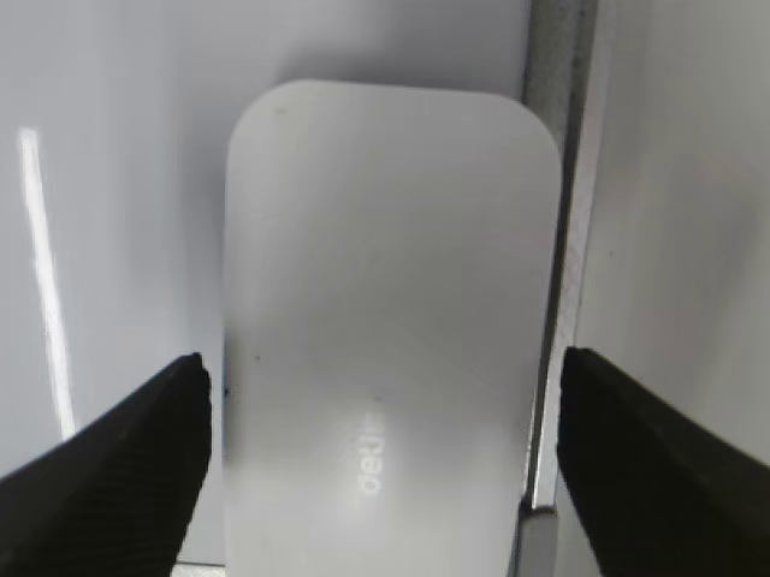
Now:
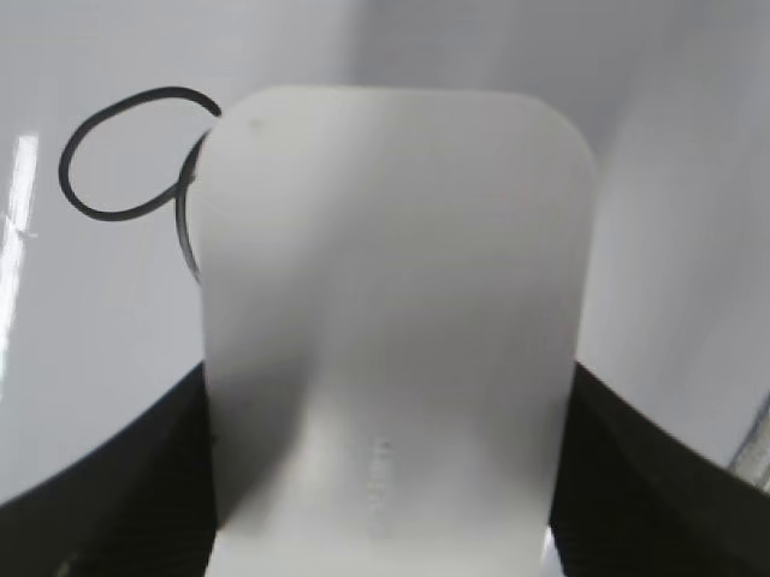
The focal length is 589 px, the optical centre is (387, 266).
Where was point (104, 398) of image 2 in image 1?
out of view
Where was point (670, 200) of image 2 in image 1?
out of view
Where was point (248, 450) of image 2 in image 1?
moved
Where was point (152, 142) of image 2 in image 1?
out of view
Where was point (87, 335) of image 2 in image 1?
out of view
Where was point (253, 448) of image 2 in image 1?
moved
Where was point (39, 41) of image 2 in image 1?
out of view
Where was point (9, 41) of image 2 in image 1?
out of view
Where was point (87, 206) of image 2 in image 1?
out of view
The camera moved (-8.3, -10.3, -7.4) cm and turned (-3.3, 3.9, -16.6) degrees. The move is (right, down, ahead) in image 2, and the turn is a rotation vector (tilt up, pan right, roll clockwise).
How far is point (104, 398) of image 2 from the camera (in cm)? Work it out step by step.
Match in image 1: out of view, so can't triangulate
Depth ~ 22.2 cm
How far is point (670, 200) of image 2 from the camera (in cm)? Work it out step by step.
Match in image 1: out of view, so can't triangulate
Depth ~ 18.5 cm
